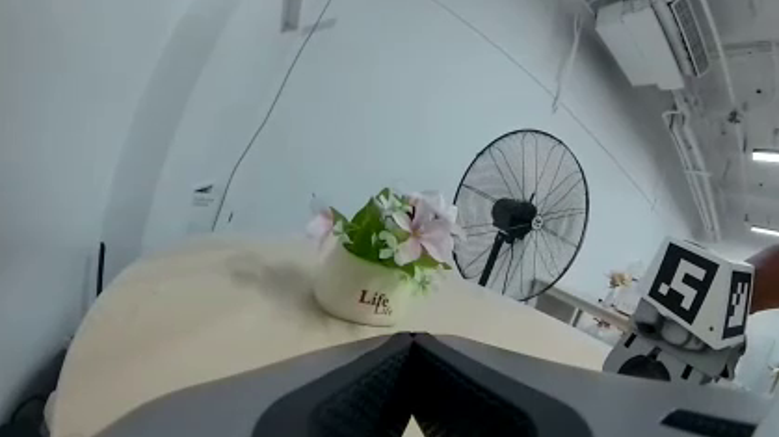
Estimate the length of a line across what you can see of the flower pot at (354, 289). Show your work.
Actual size: about 12.2 cm
Opposite edges: (316, 271), (405, 310)
Apparent size = sqrt((405 - 316)^2 + (310 - 271)^2) = 97 px
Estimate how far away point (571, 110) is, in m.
2.213
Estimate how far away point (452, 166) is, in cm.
176.3
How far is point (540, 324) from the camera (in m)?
0.642
